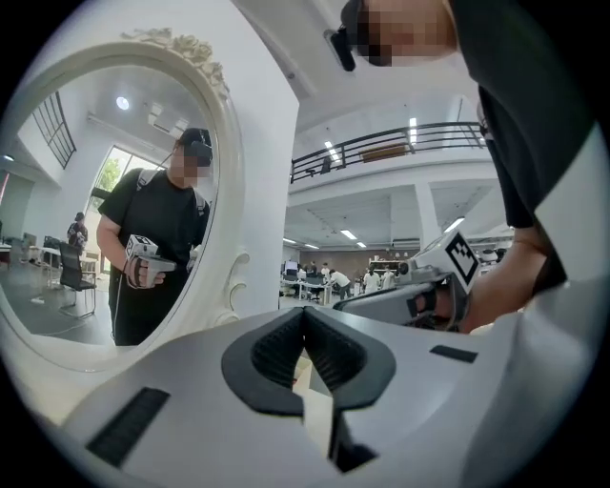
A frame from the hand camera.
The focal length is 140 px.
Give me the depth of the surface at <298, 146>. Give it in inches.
152.2 inches
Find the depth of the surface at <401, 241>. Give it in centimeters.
446.2 centimeters
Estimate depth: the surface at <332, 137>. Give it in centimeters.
330.4 centimeters
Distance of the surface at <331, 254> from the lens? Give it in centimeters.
545.6 centimeters
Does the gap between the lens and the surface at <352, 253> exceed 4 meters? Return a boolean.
true
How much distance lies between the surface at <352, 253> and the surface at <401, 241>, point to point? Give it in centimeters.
184.0 centimeters
